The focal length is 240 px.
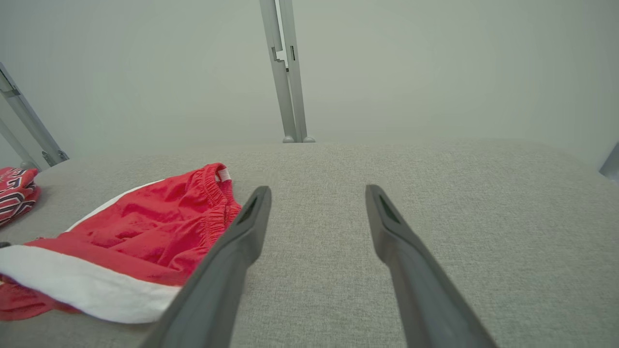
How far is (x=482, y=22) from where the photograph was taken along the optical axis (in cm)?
53.2

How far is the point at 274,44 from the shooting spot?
63.2 cm

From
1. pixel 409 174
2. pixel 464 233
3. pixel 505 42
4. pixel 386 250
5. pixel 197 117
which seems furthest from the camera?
pixel 197 117

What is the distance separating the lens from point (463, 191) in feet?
0.961

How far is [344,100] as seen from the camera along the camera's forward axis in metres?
0.678

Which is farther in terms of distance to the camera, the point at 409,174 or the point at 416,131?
the point at 416,131

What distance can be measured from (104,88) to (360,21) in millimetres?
835

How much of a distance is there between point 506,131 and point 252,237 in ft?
2.700

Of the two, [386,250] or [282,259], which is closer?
[386,250]

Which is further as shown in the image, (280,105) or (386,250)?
(280,105)

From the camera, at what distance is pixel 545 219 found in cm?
24.5

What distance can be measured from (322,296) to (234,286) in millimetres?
156

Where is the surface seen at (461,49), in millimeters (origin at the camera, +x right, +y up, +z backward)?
(364, 301, -568)

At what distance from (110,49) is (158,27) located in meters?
0.191

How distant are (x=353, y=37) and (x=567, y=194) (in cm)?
51.8

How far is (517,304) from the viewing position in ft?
0.595

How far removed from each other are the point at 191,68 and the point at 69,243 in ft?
2.094

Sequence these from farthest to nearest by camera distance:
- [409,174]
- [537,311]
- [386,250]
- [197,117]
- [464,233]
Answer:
[197,117], [409,174], [464,233], [537,311], [386,250]

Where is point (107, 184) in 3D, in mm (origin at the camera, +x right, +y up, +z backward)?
(-337, -18, -389)

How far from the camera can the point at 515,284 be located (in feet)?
0.636

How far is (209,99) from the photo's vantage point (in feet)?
2.450

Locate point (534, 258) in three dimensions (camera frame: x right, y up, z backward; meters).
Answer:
(0.203, -0.076, -0.210)

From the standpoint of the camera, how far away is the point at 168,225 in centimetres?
23.4
